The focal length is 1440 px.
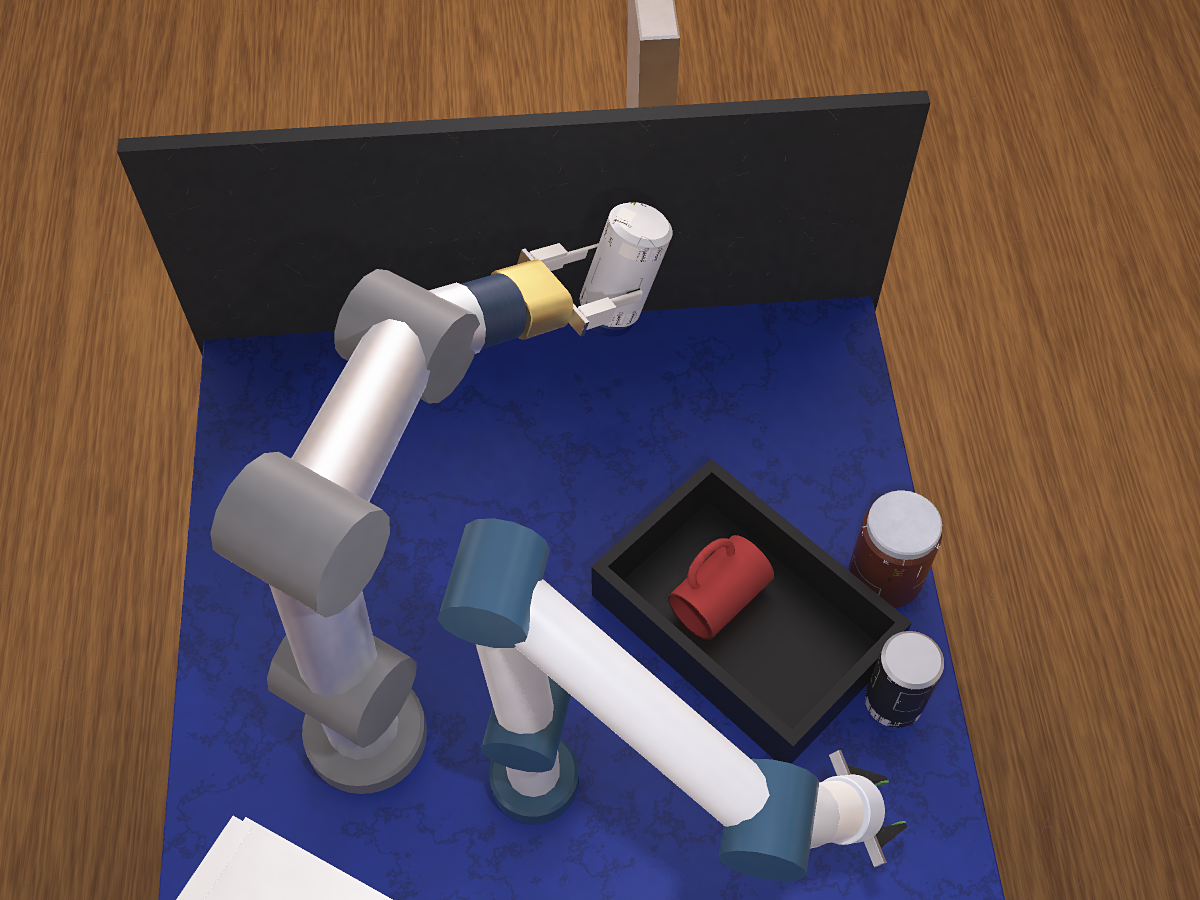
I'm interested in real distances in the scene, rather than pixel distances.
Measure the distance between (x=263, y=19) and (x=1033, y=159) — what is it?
1.700m

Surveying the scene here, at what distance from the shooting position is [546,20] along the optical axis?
3.192m

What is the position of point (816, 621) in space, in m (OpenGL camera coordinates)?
(0.251, -0.199, -1.663)

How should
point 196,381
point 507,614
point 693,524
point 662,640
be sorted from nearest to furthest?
point 507,614 < point 662,640 < point 693,524 < point 196,381

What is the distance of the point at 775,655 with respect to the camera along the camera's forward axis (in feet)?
5.384

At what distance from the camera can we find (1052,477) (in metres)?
2.575

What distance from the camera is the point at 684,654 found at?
1.578 meters

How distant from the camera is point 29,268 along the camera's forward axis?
2.833m

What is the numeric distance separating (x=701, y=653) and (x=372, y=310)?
0.512 meters

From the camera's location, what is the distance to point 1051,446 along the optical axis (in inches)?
102.73

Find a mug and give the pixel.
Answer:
[720, 585]

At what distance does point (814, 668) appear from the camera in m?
1.633

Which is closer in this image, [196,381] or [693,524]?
[693,524]

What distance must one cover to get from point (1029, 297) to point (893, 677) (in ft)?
4.879

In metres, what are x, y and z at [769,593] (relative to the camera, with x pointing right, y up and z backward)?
(0.199, -0.168, -1.682)

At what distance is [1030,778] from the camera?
90.04 inches

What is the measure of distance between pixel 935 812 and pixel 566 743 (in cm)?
40.5

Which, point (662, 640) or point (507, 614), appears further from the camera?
point (662, 640)
